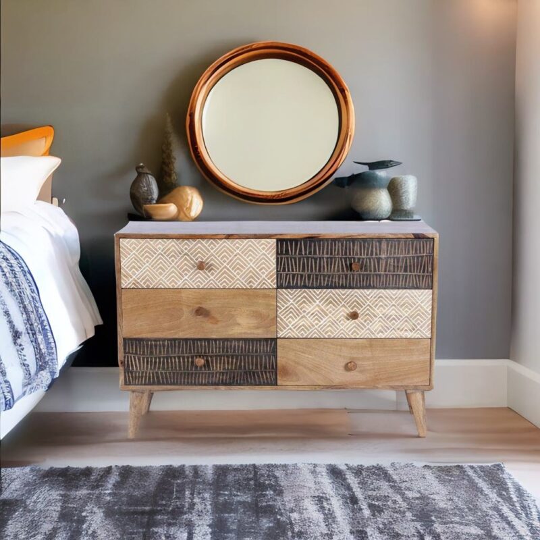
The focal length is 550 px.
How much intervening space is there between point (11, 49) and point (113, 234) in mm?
778

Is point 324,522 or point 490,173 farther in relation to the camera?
point 490,173

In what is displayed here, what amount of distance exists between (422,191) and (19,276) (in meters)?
1.47

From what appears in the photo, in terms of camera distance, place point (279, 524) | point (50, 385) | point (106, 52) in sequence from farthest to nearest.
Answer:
point (106, 52), point (50, 385), point (279, 524)

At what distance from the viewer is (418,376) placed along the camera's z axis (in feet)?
5.97

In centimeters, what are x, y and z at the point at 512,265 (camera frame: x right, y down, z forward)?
(97, -2, 217)

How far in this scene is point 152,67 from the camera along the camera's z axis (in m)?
2.08

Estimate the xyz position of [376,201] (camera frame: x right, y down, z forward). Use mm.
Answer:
(385, -247, 1963)

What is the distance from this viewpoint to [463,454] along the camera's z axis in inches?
69.1

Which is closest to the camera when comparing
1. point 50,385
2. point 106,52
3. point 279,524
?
point 279,524

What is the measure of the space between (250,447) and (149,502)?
0.46 meters

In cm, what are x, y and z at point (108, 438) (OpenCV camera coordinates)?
(-57, 59, 191)

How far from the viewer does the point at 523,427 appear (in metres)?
1.98

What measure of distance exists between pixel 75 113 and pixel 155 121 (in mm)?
303

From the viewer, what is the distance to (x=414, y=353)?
180 cm

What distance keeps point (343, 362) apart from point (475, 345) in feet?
2.30

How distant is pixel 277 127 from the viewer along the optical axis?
2.07 meters

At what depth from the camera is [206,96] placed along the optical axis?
2.06 meters

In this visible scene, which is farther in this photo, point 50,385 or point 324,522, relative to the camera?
point 50,385

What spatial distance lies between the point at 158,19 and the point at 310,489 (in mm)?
1734

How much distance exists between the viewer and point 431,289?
1.77m

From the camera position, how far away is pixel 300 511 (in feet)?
4.59
